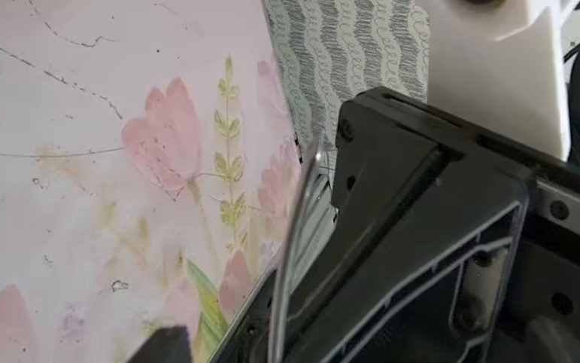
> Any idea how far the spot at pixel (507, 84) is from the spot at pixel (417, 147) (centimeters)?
As the crow flies, the spot at pixel (507, 84) to the spot at pixel (417, 147) is 3.5 cm.
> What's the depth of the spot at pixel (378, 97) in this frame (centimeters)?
The estimated depth of the spot at pixel (378, 97) from the camera is 18.5 cm.
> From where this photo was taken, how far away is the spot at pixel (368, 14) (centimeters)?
The spot at pixel (368, 14) appears at a camera distance of 71.0 cm.
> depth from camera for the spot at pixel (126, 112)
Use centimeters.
In this image, the depth of the spot at pixel (126, 112) is roughly 46.7 cm.
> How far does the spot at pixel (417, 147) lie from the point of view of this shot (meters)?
Looking through the camera, the spot at pixel (417, 147) is about 0.157 m away.
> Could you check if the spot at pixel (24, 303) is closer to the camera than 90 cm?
yes
